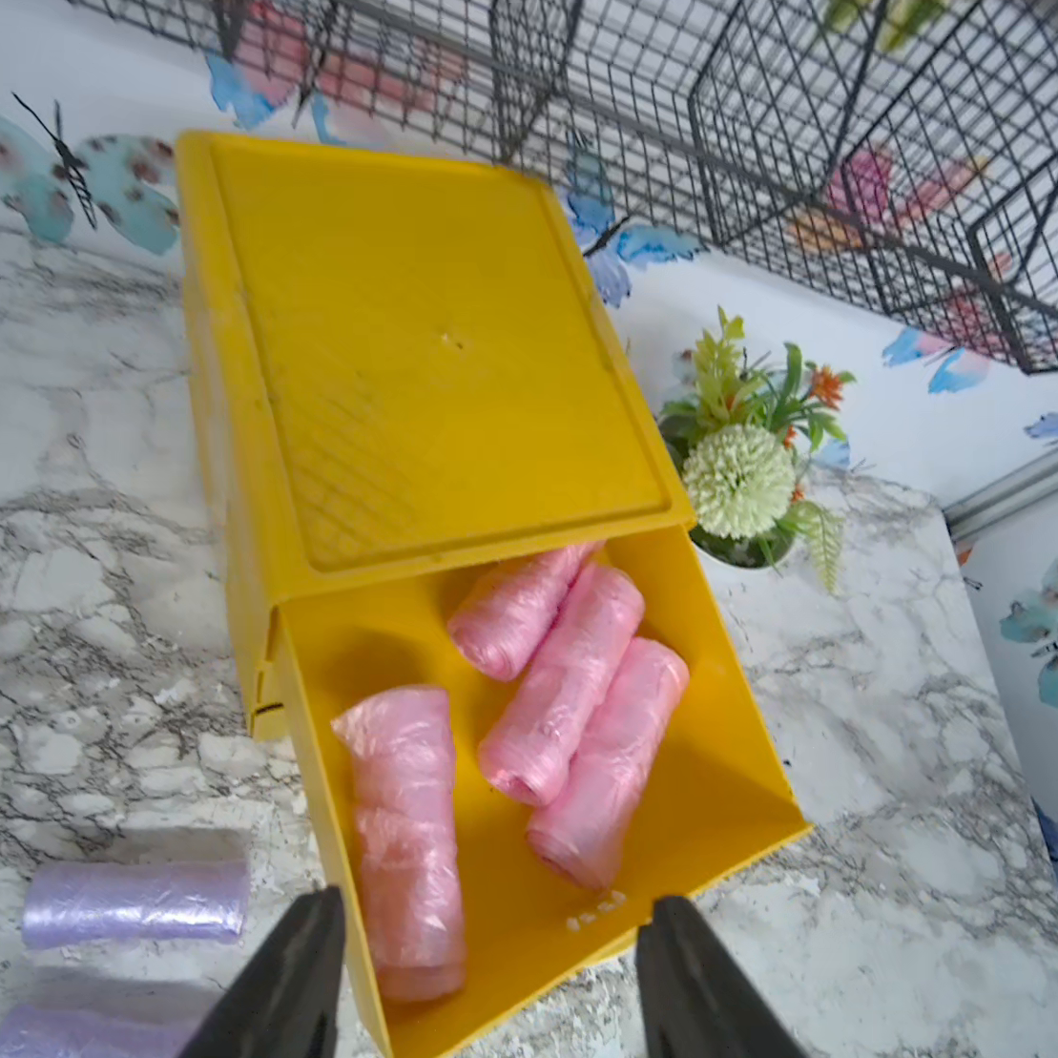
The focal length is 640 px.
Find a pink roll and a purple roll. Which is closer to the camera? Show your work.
Pink roll: at (523, 757), depth: about 25.3 cm
Purple roll: at (91, 900), depth: about 31.3 cm
Compare the depths: 25.3 < 31.3
Answer: pink roll
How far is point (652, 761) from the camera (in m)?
0.282
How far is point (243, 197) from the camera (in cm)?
26.3
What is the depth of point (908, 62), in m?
0.356
